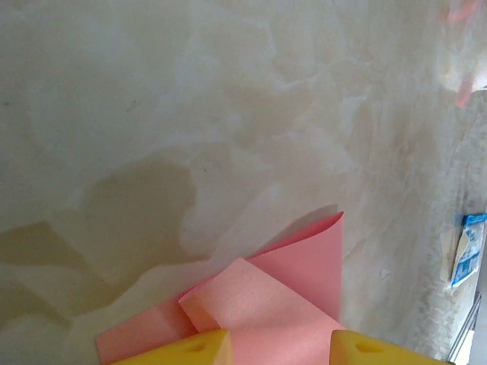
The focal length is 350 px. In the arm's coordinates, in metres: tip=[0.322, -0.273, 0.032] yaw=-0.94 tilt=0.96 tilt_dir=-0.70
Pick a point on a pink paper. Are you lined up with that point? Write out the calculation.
Pink paper: pixel (280, 331)
Where the gripper would land, going straight down: (239, 328)
Gap right in the picture ≈ 0.018 m
Gap up in the picture ≈ -0.009 m
Picture right, in the arm's axes = (cos(yaw), sin(yaw)) = (cos(-0.94), sin(-0.94)) = (0.590, -0.808)
Picture up, in the arm's axes = (-sin(yaw), cos(yaw)) = (0.808, 0.590)
Move = gap right · picture right + gap up · picture up = 0.018 · (0.590, -0.808) + (-0.009) · (0.808, 0.590) = (0.003, -0.020) m
Goal = tip + move = (0.322, -0.273) + (0.003, -0.020) = (0.325, -0.293) m
Distance to move = √(0.003² + (-0.020)²) = 0.02022 m
Lined up (within 0.02 m)? 0.02022 ≥ 0.02, so no
